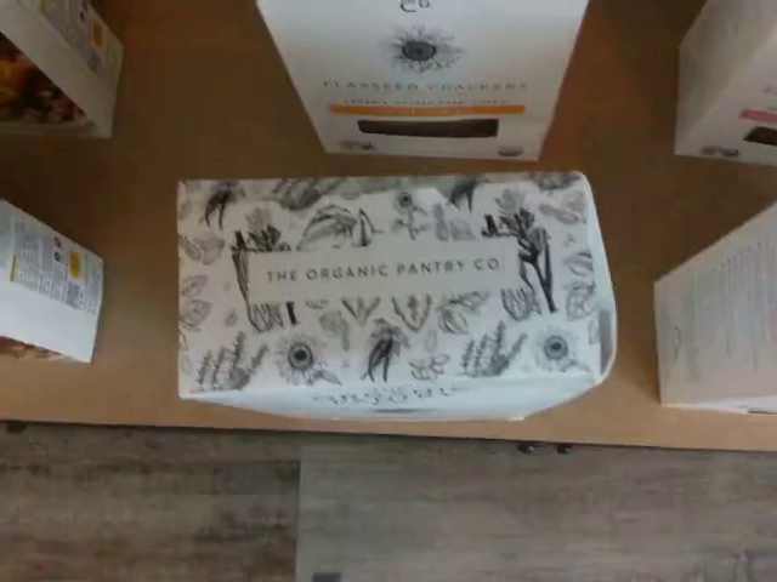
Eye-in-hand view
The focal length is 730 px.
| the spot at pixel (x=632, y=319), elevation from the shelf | 0 cm. |
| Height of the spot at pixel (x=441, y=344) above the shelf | 19 cm. |
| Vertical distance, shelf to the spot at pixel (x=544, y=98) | 8 cm. |
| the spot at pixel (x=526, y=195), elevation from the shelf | 19 cm. |
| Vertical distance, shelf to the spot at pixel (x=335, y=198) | 19 cm. |
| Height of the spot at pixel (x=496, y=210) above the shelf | 19 cm. |
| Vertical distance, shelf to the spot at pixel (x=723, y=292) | 10 cm. |
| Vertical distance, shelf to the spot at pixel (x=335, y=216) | 19 cm. |
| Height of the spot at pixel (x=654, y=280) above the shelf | 0 cm. |
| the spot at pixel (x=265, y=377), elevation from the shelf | 18 cm. |
